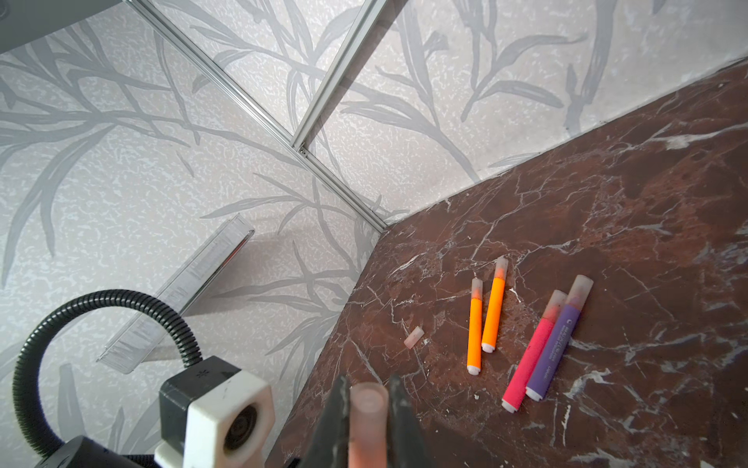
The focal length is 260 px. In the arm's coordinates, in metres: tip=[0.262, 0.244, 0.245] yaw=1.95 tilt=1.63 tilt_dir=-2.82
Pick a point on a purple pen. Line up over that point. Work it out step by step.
Purple pen: at (556, 344)
Spot straight below the gripper: (362, 387)
Offset right in the image ≈ 0.046 m
Offset up in the image ≈ 0.139 m
Image right, in the arm's axes = (cos(yaw), sin(yaw)) = (cos(1.95), sin(1.95)) = (-0.370, 0.929)
Image up, in the arm's axes = (-sin(yaw), cos(yaw)) = (-0.929, -0.370)
Move = offset right * image right + offset up * image up = 0.046 * (-0.370, 0.929) + 0.139 * (-0.929, -0.370) = (-0.146, -0.009) m
Goal = tip + move = (0.262, 0.244) + (-0.146, -0.009) = (0.116, 0.235) m
Length of the move = sqrt((-0.146)^2 + (-0.009)^2) = 0.146 m
Lined up to begin with (within 0.02 m)? 0.146 >= 0.02, so no
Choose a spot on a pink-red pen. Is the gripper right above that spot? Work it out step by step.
Pink-red pen: at (532, 352)
Spot straight below the gripper: (362, 387)
Offset right in the image ≈ 0.023 m
Offset up in the image ≈ 0.146 m
Image right, in the arm's axes = (cos(yaw), sin(yaw)) = (cos(1.95), sin(1.95)) = (-0.370, 0.929)
Image up, in the arm's axes = (-sin(yaw), cos(yaw)) = (-0.929, -0.370)
Move = offset right * image right + offset up * image up = 0.023 * (-0.370, 0.929) + 0.146 * (-0.929, -0.370) = (-0.144, -0.033) m
Goal = tip + move = (0.262, 0.244) + (-0.144, -0.033) = (0.118, 0.211) m
Length of the move = sqrt((-0.144)^2 + (-0.033)^2) = 0.148 m
Lined up (within 0.02 m)? 0.148 >= 0.02, so no
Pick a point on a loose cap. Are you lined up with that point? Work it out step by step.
Loose cap: at (413, 337)
Spot straight below the gripper: (362, 387)
Offset right in the image ≈ -0.117 m, after correcting for the viewing angle (in raw pixels, the point is right of the landing spot)
Offset up in the image ≈ 0.281 m
Image right, in the arm's axes = (cos(yaw), sin(yaw)) = (cos(1.95), sin(1.95)) = (-0.370, 0.929)
Image up, in the arm's axes = (-sin(yaw), cos(yaw)) = (-0.929, -0.370)
Move = offset right * image right + offset up * image up = -0.117 * (-0.370, 0.929) + 0.281 * (-0.929, -0.370) = (-0.218, -0.213) m
Goal = tip + move = (0.262, 0.244) + (-0.218, -0.213) = (0.044, 0.031) m
Length of the move = sqrt((-0.218)^2 + (-0.213)^2) = 0.305 m
Lined up (within 0.02 m)? 0.305 >= 0.02, so no
